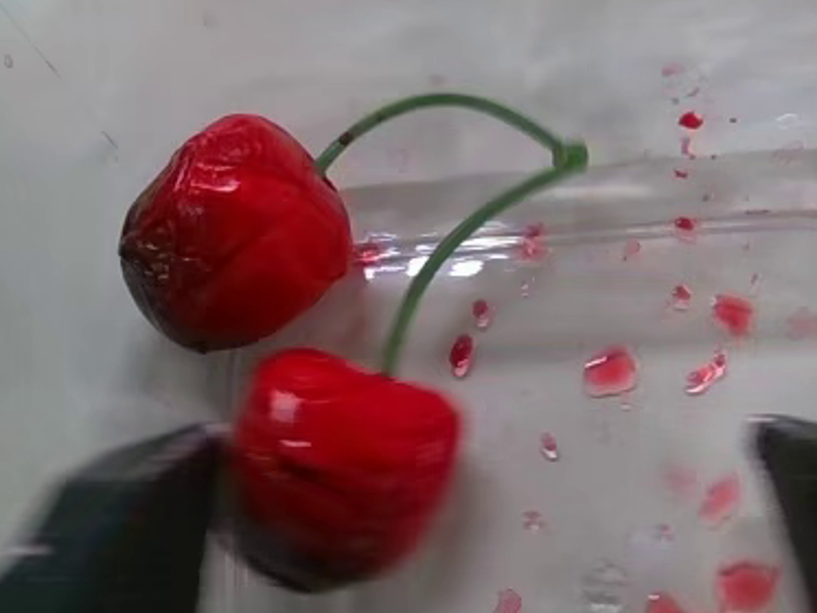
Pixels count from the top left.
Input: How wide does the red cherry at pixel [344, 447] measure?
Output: Around 2.6 centimeters, I'd say.
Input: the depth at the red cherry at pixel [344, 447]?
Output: I'd estimate 10.1 centimeters.
